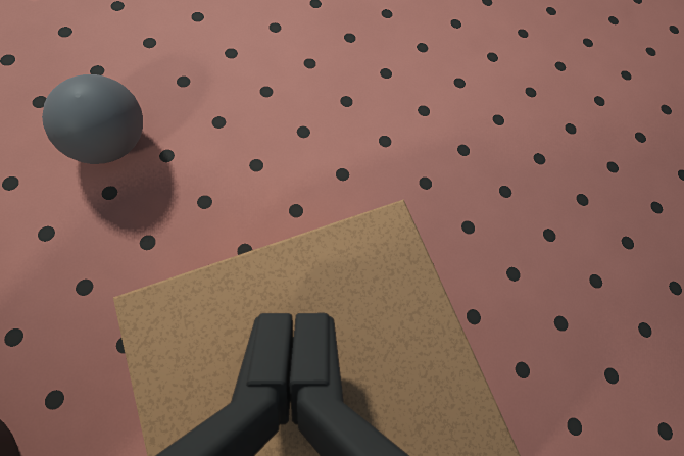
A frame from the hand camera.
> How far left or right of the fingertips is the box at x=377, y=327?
Right 2.5 cm.
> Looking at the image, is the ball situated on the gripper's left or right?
Left.
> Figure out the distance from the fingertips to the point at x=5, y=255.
14.6 cm.
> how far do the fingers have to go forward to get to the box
1.1 cm.
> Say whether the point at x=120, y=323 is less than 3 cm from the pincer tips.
No.
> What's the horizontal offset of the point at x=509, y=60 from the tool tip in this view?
Right 12.0 cm.
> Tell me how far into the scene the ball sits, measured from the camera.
18.4 cm.
